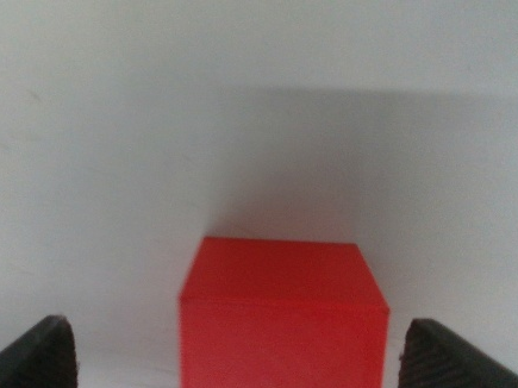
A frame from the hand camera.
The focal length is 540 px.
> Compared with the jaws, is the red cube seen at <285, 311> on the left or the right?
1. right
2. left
1.
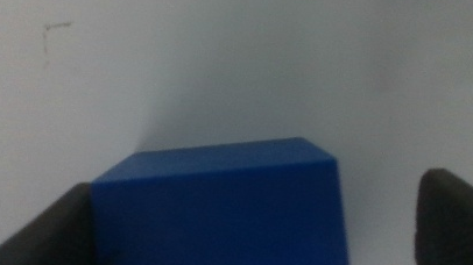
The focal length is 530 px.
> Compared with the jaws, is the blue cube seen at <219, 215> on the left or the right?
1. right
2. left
2.
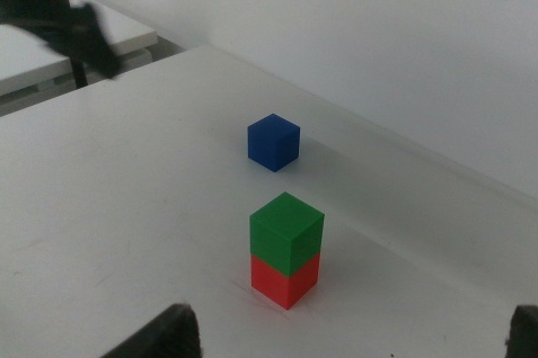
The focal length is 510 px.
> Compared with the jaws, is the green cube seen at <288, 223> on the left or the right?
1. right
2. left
2.
